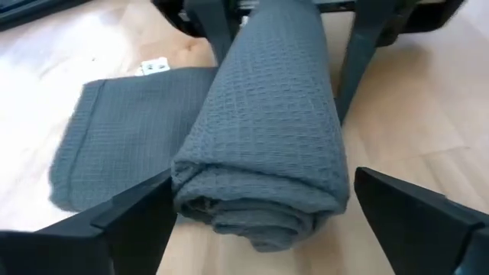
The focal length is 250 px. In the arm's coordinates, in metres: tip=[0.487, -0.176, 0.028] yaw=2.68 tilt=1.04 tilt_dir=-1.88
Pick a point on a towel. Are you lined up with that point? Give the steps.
Towel: pixel (267, 131)
Spot straight below the gripper: (269, 183)
Gap right in the image: about 0.005 m
Gap up in the image: about 0.004 m
Image right, in the arm's axes = (cos(yaw), sin(yaw)) = (cos(2.68), sin(2.68)) = (-0.895, 0.445)
Image up, in the arm's axes = (-sin(yaw), cos(yaw)) = (-0.445, -0.895)
Move = gap right * image right + gap up * image up = 0.005 * (-0.895, 0.445) + 0.004 * (-0.445, -0.895) = (-0.006, -0.001) m
New position = tip + move = (0.487, -0.176) + (-0.006, -0.001) = (0.481, -0.177) m
Length of the move = sqrt((-0.006)^2 + (-0.001)^2) = 0.006 m
Lined up (within 0.02 m)? 0.006 < 0.02, so yes
